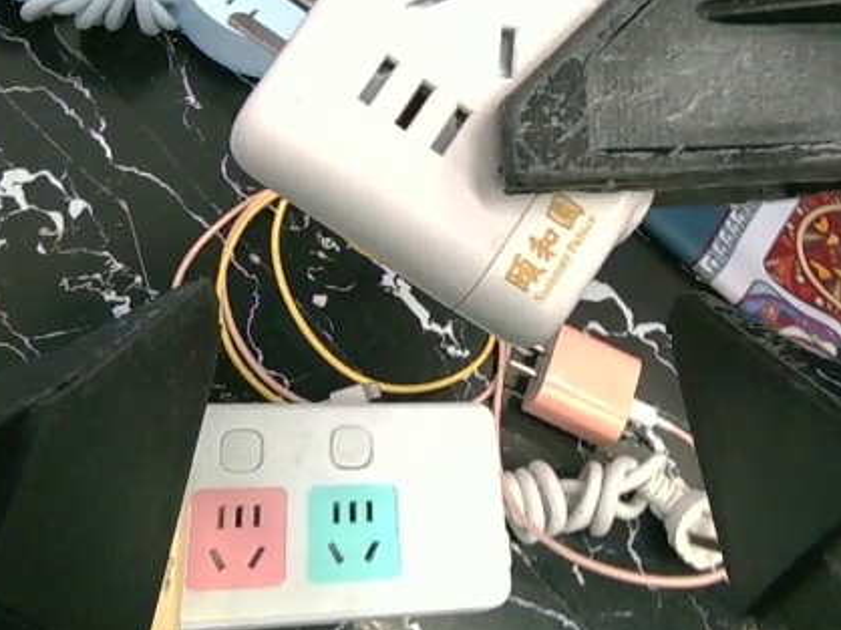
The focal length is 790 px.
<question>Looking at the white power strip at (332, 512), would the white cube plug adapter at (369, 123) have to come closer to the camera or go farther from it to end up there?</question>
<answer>Farther</answer>
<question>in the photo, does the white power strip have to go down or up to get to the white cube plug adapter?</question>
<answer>Up</answer>
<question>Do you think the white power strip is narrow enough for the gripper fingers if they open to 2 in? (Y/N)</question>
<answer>N</answer>
